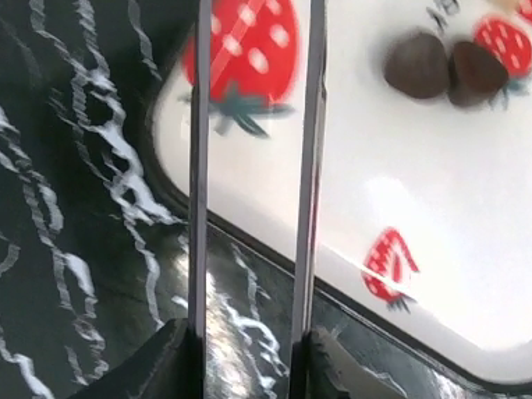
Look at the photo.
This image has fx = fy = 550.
What's the minimum gripper opening that fits around the chocolate at (417,71)? Reply in plain English.

The chocolate at (417,71): about 29mm.

What's the straight distance from the tray at (488,230) over to the chocolate at (417,71)? Reply in plain English.

Around 93mm, point to point.

